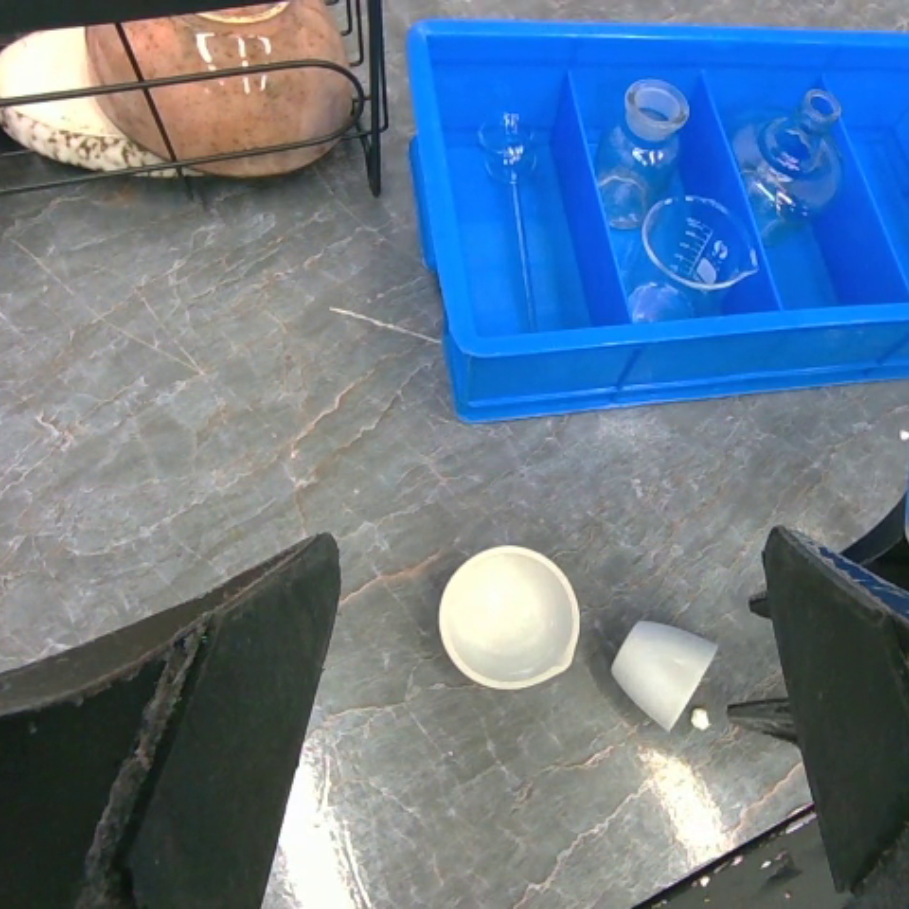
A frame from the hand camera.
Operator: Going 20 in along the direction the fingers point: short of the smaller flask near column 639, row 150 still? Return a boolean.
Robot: false
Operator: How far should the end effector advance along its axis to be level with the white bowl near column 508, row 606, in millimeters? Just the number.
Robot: 89
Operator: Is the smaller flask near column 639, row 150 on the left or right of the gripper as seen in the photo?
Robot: right
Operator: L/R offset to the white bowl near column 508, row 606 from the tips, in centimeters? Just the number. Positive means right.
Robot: -2.2
